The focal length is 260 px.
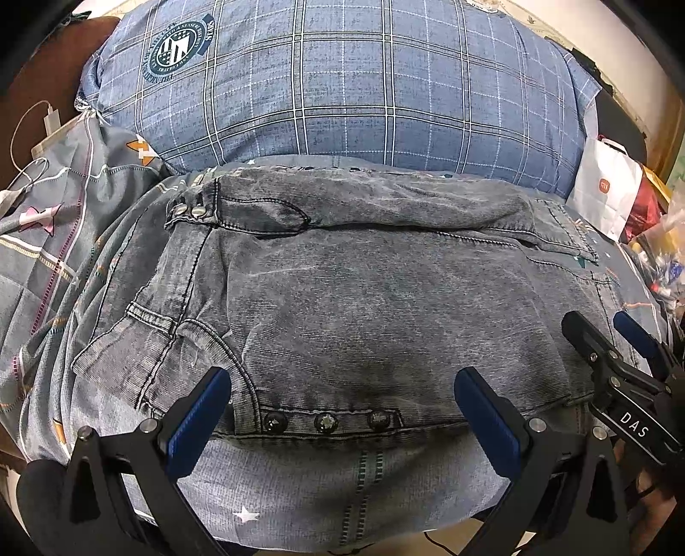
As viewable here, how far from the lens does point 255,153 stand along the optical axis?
0.41 meters

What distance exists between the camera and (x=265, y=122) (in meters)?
0.38

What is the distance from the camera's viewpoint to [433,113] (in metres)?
0.39

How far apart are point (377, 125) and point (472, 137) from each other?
196mm

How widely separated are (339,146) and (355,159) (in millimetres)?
39

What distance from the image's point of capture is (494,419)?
0.249ft

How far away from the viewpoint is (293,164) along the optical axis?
0.39 m

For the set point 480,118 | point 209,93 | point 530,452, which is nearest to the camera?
point 530,452

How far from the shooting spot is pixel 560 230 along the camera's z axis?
0.33 metres

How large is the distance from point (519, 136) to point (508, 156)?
0.06 meters

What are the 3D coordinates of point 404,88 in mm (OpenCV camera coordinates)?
(114, -368, 357)

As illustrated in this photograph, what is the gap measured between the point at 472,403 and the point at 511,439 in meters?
0.03

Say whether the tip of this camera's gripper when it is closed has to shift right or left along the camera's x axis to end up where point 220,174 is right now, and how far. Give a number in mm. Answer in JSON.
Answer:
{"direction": "left", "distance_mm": 200}

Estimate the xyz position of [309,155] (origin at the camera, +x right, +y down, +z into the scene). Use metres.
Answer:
(-0.056, -0.246, 0.421)

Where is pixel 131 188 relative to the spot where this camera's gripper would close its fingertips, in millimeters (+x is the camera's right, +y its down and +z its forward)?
(-342, -206, 173)

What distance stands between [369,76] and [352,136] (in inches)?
4.85

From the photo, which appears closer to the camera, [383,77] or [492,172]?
[383,77]

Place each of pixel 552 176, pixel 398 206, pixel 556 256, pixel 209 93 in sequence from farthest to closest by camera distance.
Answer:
pixel 552 176, pixel 209 93, pixel 556 256, pixel 398 206

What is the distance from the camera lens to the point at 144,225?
0.859ft

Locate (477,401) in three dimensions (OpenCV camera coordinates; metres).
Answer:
(0.055, 0.044, 0.090)

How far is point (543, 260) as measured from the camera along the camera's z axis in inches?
10.58

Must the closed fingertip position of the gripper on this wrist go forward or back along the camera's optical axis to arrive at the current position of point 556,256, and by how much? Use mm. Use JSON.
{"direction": "forward", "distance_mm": 151}

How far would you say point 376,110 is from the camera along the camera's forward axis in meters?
0.38

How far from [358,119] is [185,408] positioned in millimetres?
477

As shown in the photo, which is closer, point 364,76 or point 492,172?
point 364,76

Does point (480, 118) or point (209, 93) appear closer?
point (209, 93)

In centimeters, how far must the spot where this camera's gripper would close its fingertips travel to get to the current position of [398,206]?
16.5
